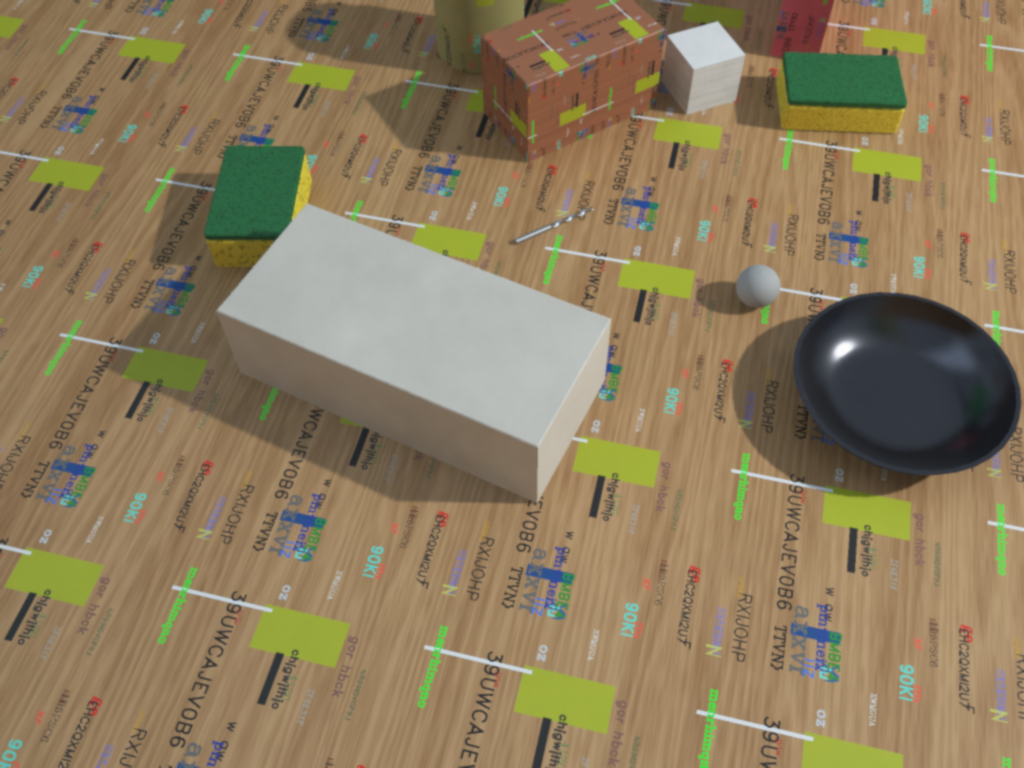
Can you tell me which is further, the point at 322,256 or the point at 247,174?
the point at 247,174

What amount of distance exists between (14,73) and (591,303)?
0.543 metres

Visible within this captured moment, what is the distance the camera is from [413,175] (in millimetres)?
797

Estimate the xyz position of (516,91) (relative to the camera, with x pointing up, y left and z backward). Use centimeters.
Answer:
(21.7, -0.3, -76.2)

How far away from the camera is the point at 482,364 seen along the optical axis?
61.0 cm

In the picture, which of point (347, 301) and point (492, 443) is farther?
point (347, 301)

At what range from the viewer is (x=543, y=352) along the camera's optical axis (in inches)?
24.21

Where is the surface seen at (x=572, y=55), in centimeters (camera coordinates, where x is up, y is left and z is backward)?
(24.3, -4.5, -75.9)

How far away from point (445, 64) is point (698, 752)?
59.0 cm

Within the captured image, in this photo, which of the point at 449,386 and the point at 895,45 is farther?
the point at 895,45

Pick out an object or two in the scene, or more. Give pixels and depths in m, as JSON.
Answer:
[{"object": "sponge", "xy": [255, 201], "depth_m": 0.733}, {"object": "box", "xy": [419, 348], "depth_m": 0.618}]

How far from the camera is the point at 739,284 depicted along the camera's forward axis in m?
0.705

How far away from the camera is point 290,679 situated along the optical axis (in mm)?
573

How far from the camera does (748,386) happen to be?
68.1cm

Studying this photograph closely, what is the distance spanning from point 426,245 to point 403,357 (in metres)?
0.166

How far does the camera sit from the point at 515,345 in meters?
0.618

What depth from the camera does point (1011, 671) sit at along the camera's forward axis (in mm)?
571

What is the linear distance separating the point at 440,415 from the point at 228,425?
0.516 feet
